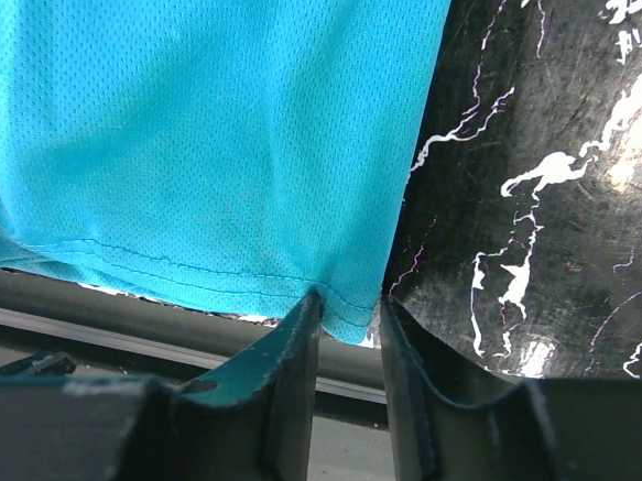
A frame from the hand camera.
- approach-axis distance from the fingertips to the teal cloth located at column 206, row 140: 1.6 cm
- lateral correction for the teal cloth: left by 3.8 cm
